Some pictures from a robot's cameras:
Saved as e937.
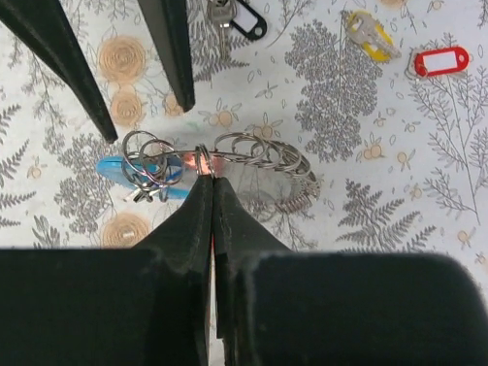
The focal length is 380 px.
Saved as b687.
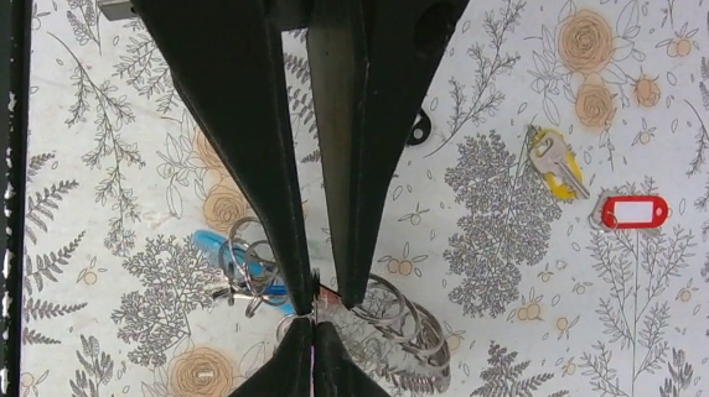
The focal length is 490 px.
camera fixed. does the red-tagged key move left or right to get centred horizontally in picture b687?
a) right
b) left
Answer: b
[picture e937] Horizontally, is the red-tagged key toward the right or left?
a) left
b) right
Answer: b
